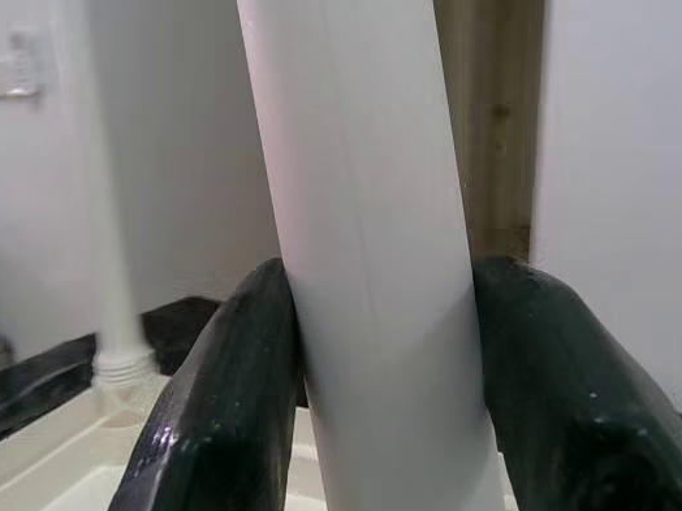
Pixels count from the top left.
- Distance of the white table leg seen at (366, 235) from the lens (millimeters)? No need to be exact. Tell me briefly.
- 77 millimetres or so.
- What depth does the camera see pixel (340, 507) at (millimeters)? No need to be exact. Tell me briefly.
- Somewhere near 90 millimetres.
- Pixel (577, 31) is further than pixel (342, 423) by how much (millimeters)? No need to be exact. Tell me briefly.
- 380 millimetres more distance.
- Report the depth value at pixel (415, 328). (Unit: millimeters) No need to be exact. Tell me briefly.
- Approximately 79 millimetres.
